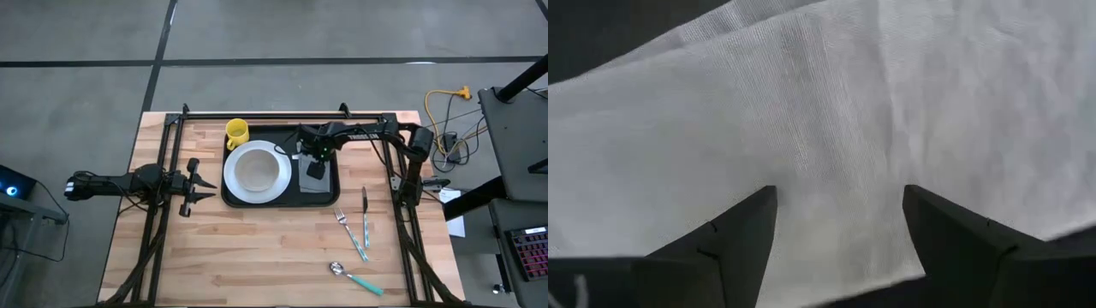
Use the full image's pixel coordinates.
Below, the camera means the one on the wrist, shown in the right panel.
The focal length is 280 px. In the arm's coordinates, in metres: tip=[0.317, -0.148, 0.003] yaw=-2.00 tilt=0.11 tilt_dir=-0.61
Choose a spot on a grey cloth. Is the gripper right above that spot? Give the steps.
Grey cloth: at (830, 111)
Going straight down, the gripper lands at: (845, 196)
Gap right in the image: about -0.007 m
Gap up in the image: about 0.034 m
Image right, in the arm's axes = (cos(yaw), sin(yaw)) = (cos(-2.00), sin(-2.00)) = (-0.416, -0.909)
Image up, in the arm's axes = (-sin(yaw), cos(yaw)) = (0.909, -0.416)
Move = gap right * image right + gap up * image up = -0.007 * (-0.416, -0.909) + 0.034 * (0.909, -0.416) = (0.034, -0.008) m
New position = tip + move = (0.317, -0.148) + (0.034, -0.008) = (0.351, -0.156) m
Length of the move = sqrt(0.034^2 + (-0.008)^2) = 0.035 m
Lined up (within 0.02 m)? 0.035 >= 0.02, so no
